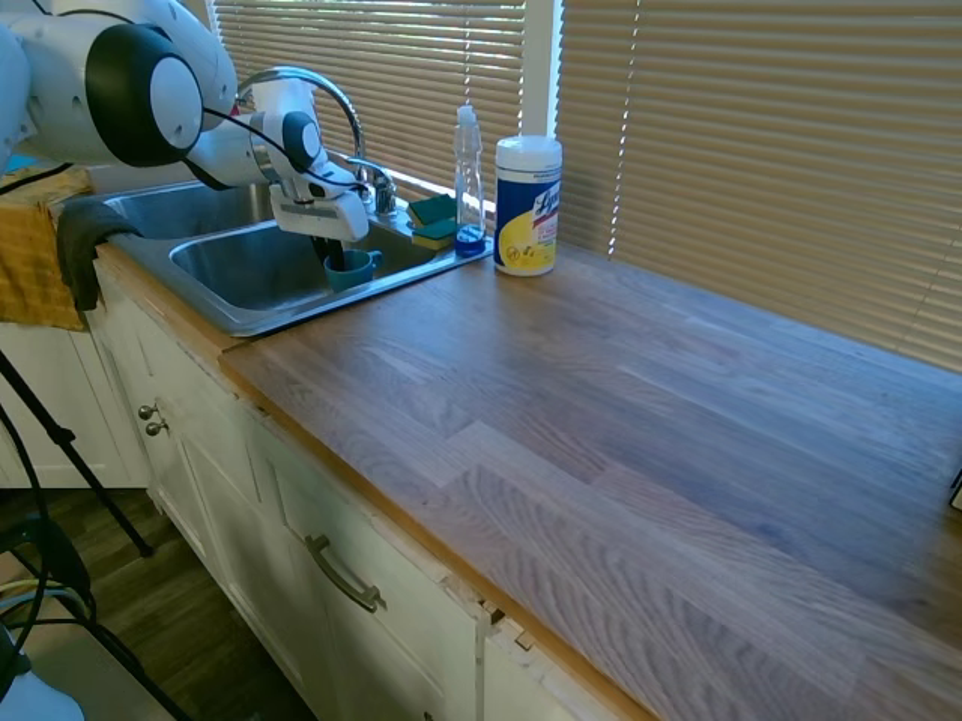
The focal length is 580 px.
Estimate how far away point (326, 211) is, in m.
0.96
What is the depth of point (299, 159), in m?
0.83
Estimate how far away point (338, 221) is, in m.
0.96
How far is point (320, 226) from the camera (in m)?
0.99
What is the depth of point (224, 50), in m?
0.61
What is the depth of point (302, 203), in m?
0.96
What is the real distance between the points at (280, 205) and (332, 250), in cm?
12.0
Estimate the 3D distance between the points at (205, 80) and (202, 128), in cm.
7.1
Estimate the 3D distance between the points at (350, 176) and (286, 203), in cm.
14.9
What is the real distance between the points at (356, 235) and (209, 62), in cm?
38.5
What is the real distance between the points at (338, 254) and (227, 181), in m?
0.24
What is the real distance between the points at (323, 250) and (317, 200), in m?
0.12
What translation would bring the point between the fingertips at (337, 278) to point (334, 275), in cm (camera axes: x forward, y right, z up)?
-1.7, -0.1, 0.3
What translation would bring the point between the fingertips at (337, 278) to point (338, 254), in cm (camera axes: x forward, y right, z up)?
-3.4, 1.1, 3.8
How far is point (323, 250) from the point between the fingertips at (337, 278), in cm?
6.2
